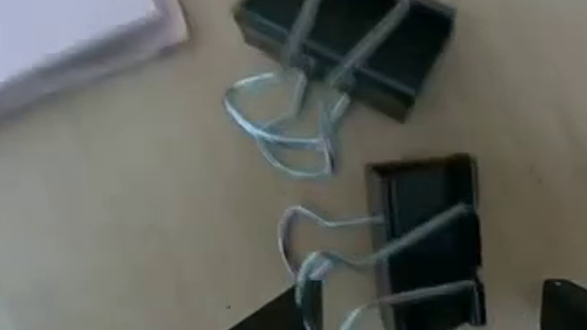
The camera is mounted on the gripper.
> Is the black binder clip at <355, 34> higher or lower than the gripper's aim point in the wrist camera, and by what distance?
Up by 1.9 inches
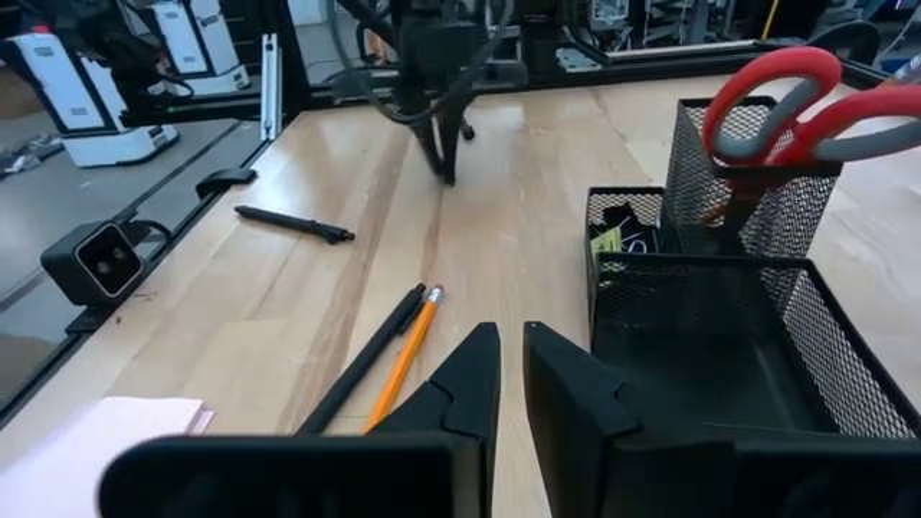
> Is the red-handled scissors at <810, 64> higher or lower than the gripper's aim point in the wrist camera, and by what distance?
Up by 2.5 inches
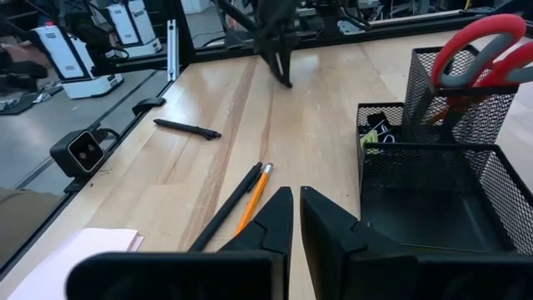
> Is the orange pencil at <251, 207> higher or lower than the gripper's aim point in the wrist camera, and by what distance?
Down by 3.5 inches
